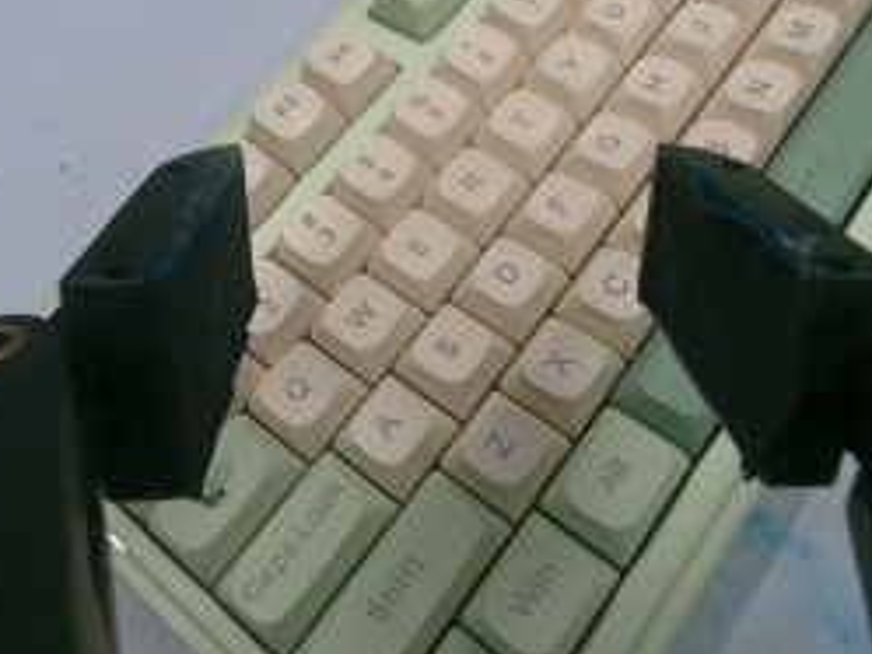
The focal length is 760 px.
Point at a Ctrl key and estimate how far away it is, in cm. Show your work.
Pixel: (390, 610)
Edge pixels: (360, 564), (442, 624)
Size in pixels = √((442 − 360)² + (624 − 564)²) = 102 px
Real size ≈ 1.7 cm
Distance = focal length × real size ÷ size in pixels = 760 × 1.7 ÷ 102 = 12.7 cm
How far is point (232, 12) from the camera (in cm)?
25.5
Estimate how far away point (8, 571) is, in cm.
5.1
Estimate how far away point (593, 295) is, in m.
0.145
